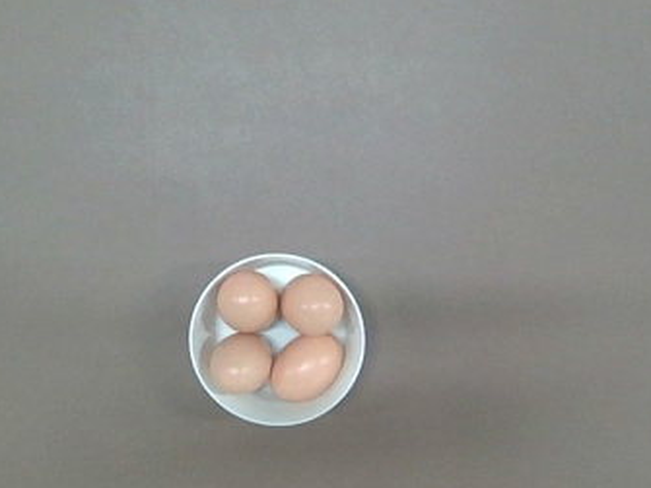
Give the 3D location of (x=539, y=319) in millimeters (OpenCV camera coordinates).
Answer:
(158, 56, 552)

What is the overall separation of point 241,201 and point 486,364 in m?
0.217

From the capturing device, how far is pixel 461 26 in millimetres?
534

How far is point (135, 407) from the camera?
557 mm

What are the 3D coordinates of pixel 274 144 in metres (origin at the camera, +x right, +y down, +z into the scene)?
(-0.036, -0.070, 0.541)

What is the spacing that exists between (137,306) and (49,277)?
66 mm

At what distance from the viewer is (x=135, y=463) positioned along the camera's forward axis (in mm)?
561

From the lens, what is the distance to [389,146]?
0.541 metres

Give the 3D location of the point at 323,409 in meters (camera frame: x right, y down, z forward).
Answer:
(-0.001, 0.113, 0.512)

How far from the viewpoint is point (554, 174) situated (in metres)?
0.543

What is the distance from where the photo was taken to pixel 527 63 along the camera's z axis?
0.536 metres

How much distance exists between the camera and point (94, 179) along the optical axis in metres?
0.542

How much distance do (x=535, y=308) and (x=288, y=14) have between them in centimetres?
27.6

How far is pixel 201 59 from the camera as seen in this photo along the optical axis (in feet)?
1.757

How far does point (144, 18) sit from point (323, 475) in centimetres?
35.6

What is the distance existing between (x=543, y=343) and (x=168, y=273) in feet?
0.922

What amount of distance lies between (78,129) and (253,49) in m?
0.136

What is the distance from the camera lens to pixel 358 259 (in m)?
0.548
